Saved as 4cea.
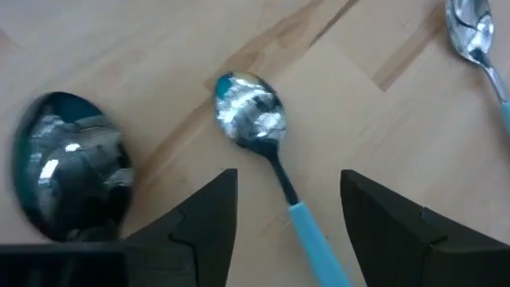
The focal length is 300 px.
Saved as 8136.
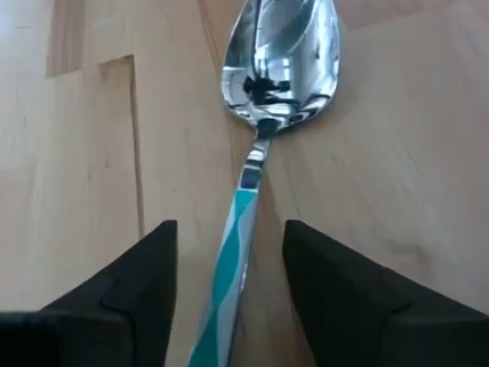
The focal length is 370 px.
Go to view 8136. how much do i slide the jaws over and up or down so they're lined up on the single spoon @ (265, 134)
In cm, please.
1.0 cm to the right and 2.7 cm up to line up with the single spoon @ (265, 134).

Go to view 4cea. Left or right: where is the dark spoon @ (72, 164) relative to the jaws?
Left for the dark spoon @ (72, 164).

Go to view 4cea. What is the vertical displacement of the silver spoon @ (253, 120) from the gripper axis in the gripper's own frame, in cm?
Target offset 1.2 cm up.

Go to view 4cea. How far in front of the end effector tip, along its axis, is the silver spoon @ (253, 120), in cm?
The silver spoon @ (253, 120): 3.2 cm.

